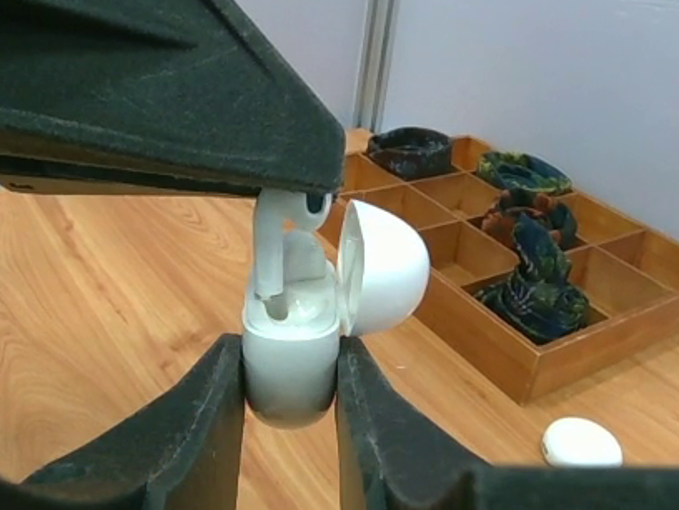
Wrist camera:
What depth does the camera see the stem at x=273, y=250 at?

12.9 cm.

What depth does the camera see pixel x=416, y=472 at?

7.5 cm.

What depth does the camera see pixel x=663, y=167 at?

63.3 cm.

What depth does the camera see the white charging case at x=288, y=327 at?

12.6 cm.

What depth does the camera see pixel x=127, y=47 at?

11.3 cm.

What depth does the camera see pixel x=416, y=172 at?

67.6 cm.

